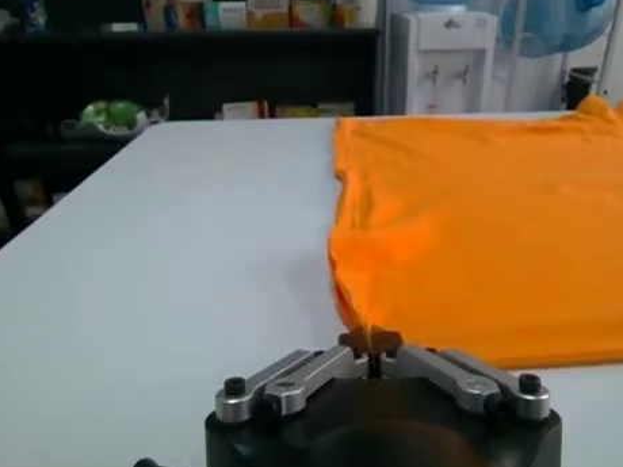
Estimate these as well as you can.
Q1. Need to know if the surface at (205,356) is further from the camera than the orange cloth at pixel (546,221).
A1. No.

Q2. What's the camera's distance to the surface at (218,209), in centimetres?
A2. Approx. 38.0 cm.

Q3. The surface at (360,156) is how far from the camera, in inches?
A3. Approx. 18.6 in.

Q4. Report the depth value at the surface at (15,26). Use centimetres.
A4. Approx. 160.3 cm.

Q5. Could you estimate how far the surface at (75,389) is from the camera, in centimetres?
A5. Approx. 21.4 cm.

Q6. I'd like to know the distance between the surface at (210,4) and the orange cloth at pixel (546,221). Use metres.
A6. Approx. 1.595 m.

